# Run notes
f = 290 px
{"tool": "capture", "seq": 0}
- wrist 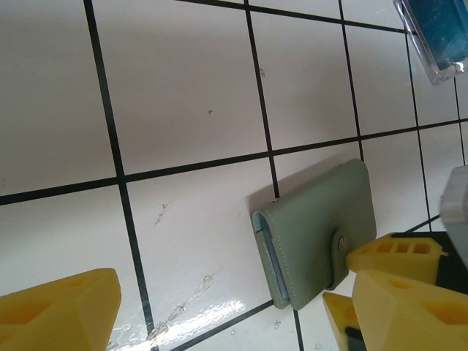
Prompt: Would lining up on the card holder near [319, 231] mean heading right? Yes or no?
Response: Yes.

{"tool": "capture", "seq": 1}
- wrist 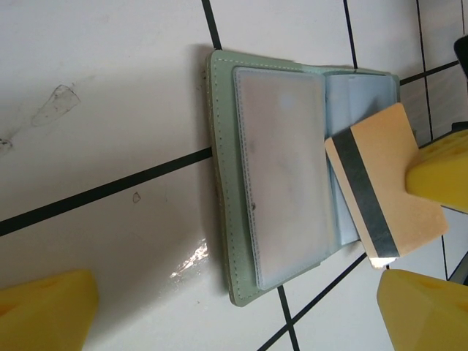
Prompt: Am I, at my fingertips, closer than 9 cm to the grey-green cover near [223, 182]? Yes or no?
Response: Yes.

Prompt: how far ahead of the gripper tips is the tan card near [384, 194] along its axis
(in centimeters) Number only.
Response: 7.8

